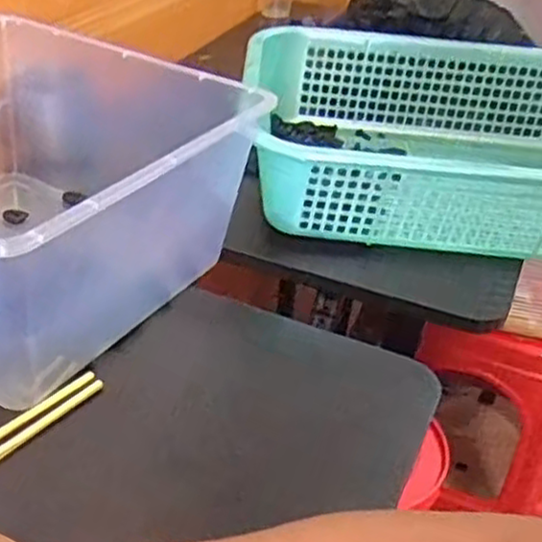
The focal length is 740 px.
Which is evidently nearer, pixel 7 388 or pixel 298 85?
pixel 7 388

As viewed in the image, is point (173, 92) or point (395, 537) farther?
point (173, 92)

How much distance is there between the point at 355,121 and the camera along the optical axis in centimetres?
85.5

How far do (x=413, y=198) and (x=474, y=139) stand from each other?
0.267 meters

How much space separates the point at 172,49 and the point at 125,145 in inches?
28.33

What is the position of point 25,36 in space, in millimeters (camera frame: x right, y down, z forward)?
(-225, -213, 679)

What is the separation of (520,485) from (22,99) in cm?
96.9

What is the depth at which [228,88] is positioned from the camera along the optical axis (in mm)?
603

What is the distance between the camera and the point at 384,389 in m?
0.526

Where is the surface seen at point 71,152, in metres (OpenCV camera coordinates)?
(-0.202, -0.120, 0.745)

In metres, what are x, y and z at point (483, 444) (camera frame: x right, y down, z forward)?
(0.414, 0.344, 1.481)

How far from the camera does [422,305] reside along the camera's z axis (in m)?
0.613

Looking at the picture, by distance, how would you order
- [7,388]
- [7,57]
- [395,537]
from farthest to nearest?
[7,57], [7,388], [395,537]

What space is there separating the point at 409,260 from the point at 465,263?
0.156 feet

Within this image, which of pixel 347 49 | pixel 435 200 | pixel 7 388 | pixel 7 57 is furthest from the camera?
pixel 347 49

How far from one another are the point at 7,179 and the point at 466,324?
0.454 m

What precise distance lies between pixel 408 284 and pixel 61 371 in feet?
0.974

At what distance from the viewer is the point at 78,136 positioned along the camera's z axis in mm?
729

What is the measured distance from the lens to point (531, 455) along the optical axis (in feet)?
3.923

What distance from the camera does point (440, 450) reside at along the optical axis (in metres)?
0.980

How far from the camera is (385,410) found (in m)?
0.515

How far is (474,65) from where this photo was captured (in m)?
0.835

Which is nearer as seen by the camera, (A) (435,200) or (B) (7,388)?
(B) (7,388)
